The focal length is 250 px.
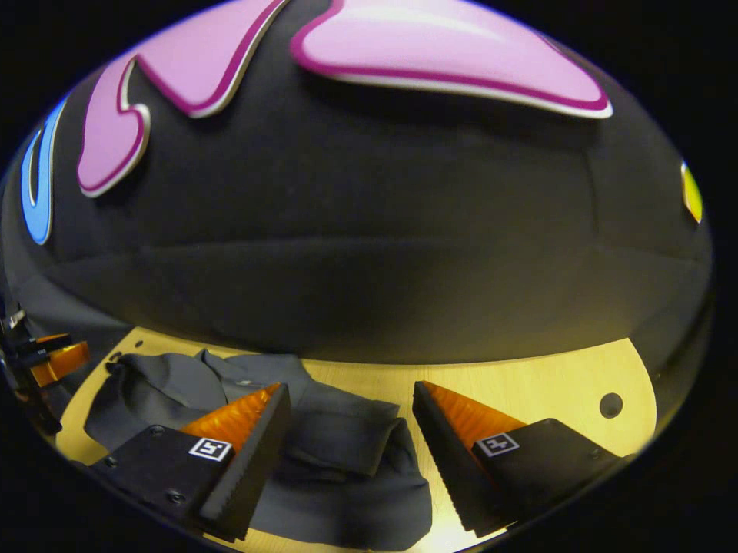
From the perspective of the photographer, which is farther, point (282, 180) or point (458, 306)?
point (458, 306)

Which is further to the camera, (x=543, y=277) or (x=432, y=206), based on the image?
(x=543, y=277)

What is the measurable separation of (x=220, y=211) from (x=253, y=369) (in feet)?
0.944

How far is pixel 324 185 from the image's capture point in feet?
0.416

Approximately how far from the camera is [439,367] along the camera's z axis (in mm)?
324

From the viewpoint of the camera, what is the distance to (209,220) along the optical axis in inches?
5.74

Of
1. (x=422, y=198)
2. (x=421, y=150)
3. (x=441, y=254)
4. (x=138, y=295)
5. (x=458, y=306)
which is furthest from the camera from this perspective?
(x=138, y=295)

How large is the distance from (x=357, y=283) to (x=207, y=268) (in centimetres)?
13.6

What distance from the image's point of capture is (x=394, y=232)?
15.0 cm

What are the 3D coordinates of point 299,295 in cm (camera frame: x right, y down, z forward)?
(-6.0, 1.9, 20.8)

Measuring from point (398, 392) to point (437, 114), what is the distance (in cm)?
33.1

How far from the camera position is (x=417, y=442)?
0.734ft

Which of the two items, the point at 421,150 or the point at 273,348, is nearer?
the point at 421,150

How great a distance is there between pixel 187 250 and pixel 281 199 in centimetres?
11.3

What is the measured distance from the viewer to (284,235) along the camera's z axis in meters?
0.156

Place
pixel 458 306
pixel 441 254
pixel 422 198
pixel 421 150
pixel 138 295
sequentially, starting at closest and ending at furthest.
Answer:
pixel 421 150 → pixel 422 198 → pixel 441 254 → pixel 458 306 → pixel 138 295

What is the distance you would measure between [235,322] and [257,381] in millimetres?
115

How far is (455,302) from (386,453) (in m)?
0.203

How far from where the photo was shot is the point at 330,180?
0.124 m

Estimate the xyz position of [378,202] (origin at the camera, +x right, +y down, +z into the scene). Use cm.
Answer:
(0.6, -4.8, 13.4)

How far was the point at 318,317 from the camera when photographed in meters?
0.237

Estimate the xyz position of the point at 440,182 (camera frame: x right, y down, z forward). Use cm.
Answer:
(4.0, -5.8, 12.1)

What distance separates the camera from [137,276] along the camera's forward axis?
8.07 inches
